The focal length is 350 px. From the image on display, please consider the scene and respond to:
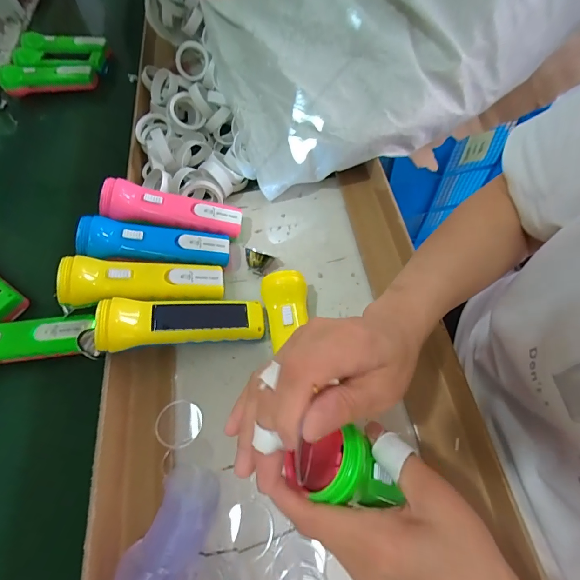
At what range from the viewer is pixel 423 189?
0.978 m

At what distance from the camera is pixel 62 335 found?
1.305 feet

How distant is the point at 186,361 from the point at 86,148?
61.7cm

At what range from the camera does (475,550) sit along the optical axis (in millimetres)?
186

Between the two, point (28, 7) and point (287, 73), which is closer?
point (287, 73)

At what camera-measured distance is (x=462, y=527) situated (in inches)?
7.58

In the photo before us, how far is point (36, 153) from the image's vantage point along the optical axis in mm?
759

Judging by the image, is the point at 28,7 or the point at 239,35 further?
the point at 28,7

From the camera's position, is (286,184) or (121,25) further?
(121,25)

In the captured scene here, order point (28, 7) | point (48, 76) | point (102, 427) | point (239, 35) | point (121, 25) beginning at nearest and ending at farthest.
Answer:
point (102, 427) < point (239, 35) < point (48, 76) < point (28, 7) < point (121, 25)

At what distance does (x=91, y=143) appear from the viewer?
0.740 metres

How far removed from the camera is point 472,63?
1.367ft

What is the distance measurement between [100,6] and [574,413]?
1577mm

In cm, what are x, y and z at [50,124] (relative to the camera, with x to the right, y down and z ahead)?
(-50.9, -35.5, 73.9)

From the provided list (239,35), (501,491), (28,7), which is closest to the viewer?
(501,491)

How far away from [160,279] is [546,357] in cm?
35.5

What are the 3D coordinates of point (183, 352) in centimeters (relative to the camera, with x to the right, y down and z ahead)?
(-11.6, 6.7, 39.2)

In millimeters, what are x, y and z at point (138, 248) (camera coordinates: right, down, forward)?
(-166, -47, 387)

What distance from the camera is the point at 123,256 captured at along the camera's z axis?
383 mm

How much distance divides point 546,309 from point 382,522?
197 millimetres

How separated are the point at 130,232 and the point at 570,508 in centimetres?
47.0

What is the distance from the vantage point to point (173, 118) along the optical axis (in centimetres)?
49.3

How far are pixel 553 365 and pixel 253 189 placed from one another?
0.398 metres
